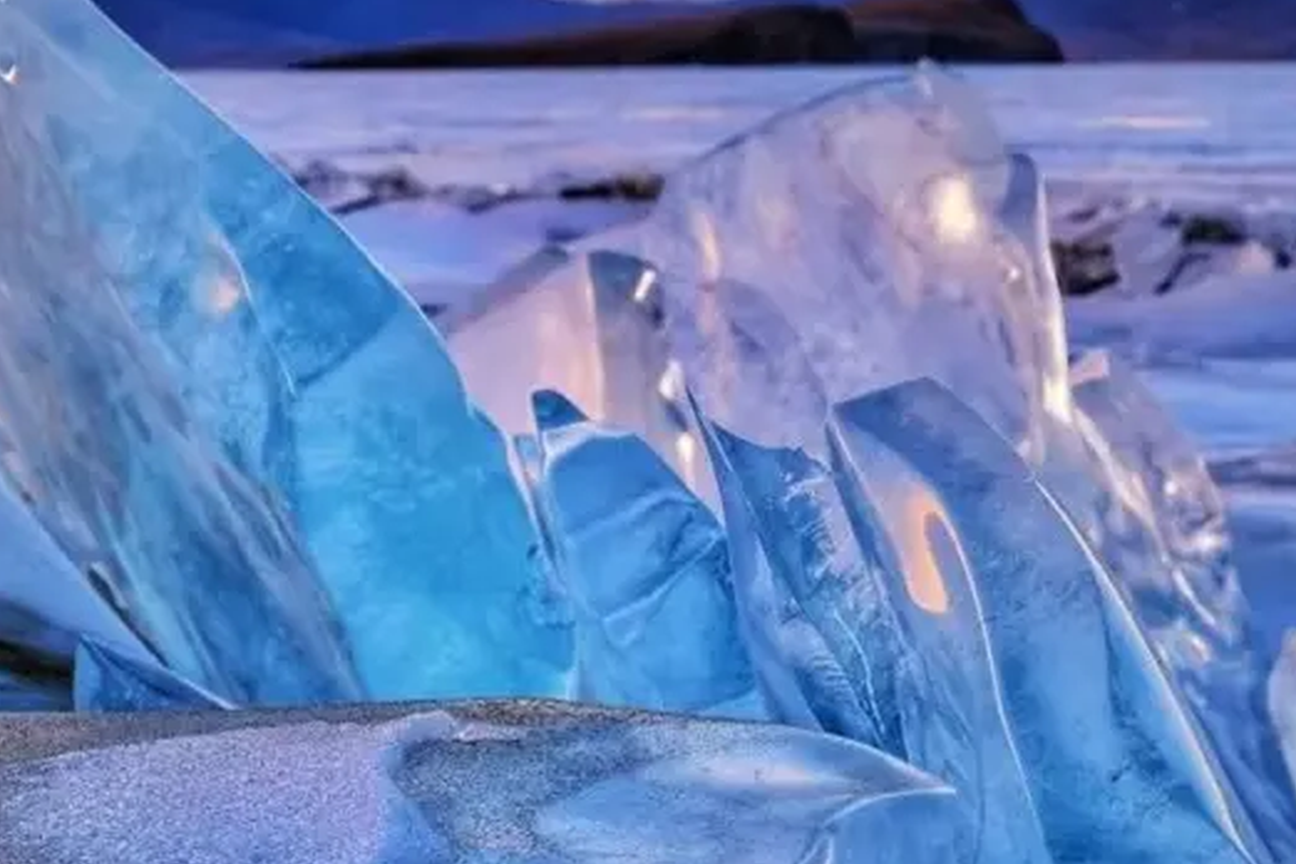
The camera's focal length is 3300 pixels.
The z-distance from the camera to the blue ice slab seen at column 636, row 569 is 182.8 centimetres.
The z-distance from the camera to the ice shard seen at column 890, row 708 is 156.1 centimetres.
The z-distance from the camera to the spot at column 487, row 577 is 178.6 centimetres.
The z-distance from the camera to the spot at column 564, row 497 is 185.7 centimetres.
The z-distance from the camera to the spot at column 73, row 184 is 176.5 centimetres.
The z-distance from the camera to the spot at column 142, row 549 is 177.7 centimetres.
